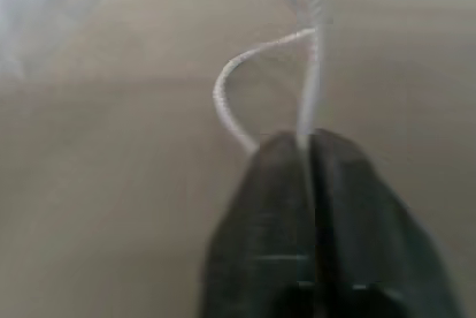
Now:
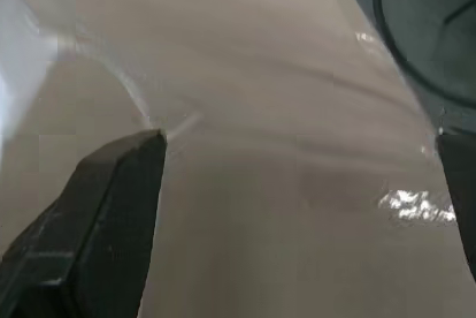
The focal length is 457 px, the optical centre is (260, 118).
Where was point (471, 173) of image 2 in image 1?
on the gripper
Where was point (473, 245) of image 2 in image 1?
on the gripper
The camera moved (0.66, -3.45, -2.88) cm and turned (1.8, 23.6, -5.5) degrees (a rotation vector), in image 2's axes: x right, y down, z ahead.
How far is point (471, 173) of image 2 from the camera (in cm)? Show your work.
Match in image 1: it moves with the camera, so can't triangulate
Depth ~ 8.8 cm
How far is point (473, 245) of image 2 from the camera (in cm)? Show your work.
Match in image 1: it moves with the camera, so can't triangulate
Depth ~ 8.4 cm
